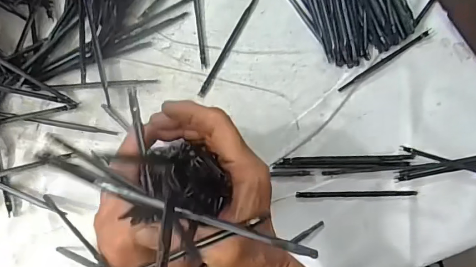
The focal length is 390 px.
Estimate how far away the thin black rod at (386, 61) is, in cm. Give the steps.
Edges: (338, 91), (429, 31)
True size ≈ 12.4 cm
Apparent size = √((429 − 338)² + (91 − 31)²) = 109 px
Distance = focal length × true size ÷ apparent size = 390 × 12.4 ÷ 109 = 44.4 cm
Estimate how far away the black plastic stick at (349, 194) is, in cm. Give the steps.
Edges: (295, 195), (417, 193)
True size ≈ 13.3 cm
Apparent size = √((417 − 295)² + (195 − 193)²) = 122 px
Distance = focal length × true size ÷ apparent size = 390 × 13.3 ÷ 122 = 42.5 cm
